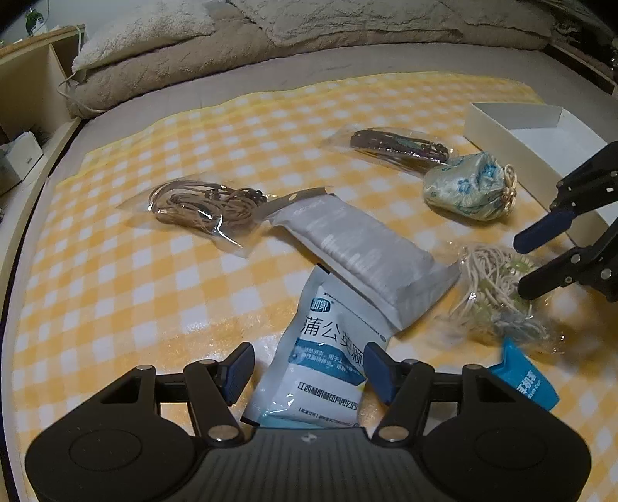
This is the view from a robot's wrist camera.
- need distance the point at <320, 407> to the yellow-checked blanket at <116, 294>
Options: 410 mm | 901 mm | 187 mm | 85 mm
- 187 mm
- Is the separation between the yellow-checked blanket at <116, 294> and the camera under 400 mm?
Options: Yes | No
- Yes
- Please tell me the depth of the white-and-blue printed sachet at <328, 348> as seen from the camera.
Options: 308 mm | 149 mm
- 149 mm
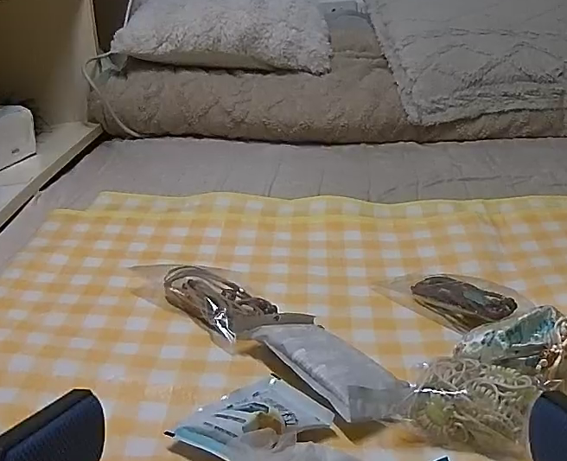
- need distance the patterned pouch at <518, 337> to the white pouch at <336, 368>
Options: 218 mm | 57 mm | 89 mm | 139 mm
- 139 mm
- Is the separation between the point at <545, 373> and the camera under 330 mm?
Options: No | Yes
- No
- Please tell me the depth of the patterned pouch at <518, 337> as seen from the camera.
Options: 316 mm | 459 mm | 218 mm | 150 mm
- 459 mm
